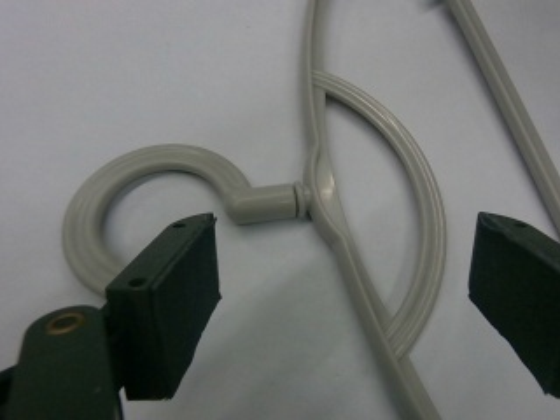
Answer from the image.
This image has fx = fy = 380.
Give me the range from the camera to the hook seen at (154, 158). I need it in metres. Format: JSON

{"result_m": 0.157}

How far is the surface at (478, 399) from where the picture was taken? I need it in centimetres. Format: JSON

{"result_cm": 12.3}

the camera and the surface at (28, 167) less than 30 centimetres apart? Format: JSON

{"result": true}

